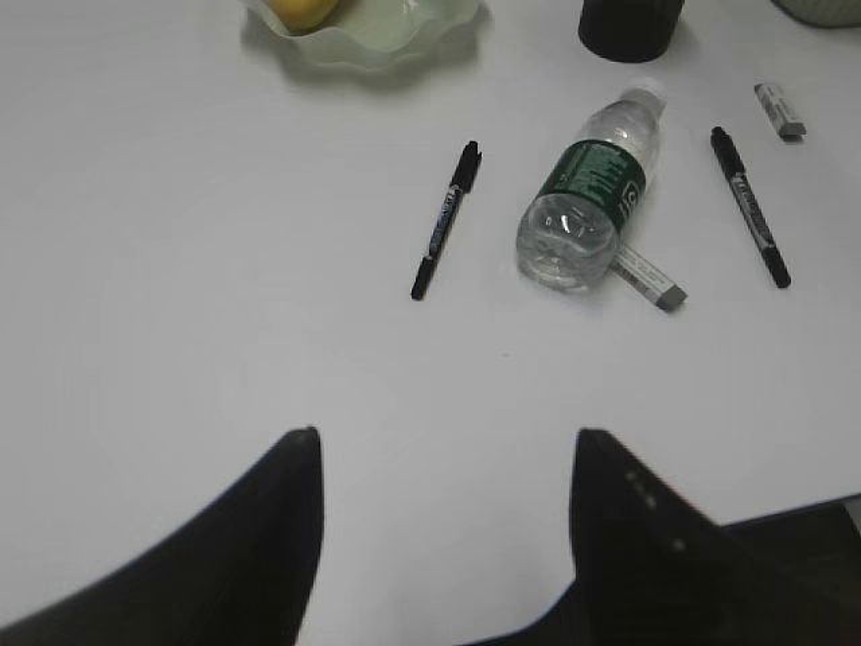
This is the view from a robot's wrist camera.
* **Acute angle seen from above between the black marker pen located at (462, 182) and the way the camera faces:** 16°
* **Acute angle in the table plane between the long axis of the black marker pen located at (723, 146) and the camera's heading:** 7°
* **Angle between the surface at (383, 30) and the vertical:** 89°
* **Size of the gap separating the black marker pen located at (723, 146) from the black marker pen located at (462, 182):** 17.2 cm
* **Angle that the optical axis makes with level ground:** 58°
